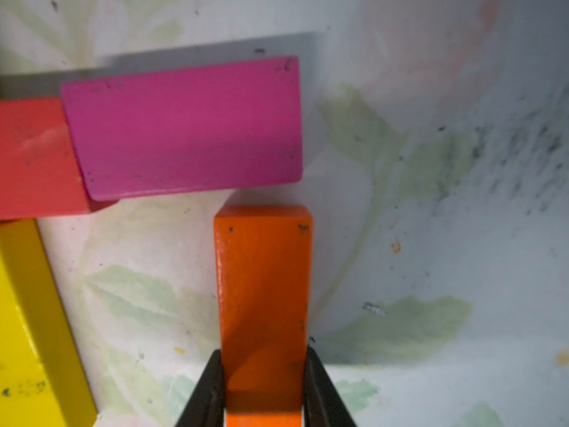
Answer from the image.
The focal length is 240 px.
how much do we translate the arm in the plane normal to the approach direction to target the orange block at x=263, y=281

2 millimetres to the right, 42 millimetres up

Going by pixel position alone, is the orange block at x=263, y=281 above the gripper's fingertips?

yes

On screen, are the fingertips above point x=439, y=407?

yes

